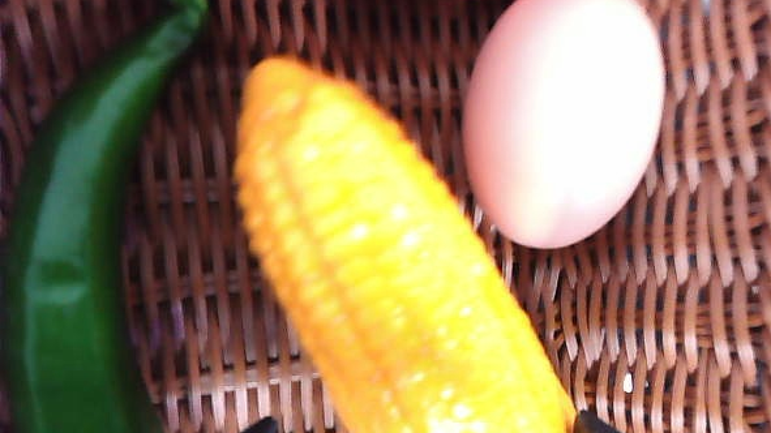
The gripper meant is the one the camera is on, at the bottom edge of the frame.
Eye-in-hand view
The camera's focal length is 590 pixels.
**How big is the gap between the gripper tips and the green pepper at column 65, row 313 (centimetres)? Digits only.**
7.4

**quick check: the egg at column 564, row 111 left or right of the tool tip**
right

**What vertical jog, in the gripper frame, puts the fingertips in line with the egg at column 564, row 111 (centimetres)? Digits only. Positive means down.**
-6.2

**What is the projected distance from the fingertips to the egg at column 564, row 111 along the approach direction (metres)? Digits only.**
0.028

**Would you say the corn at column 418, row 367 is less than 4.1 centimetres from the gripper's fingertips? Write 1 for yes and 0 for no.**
1

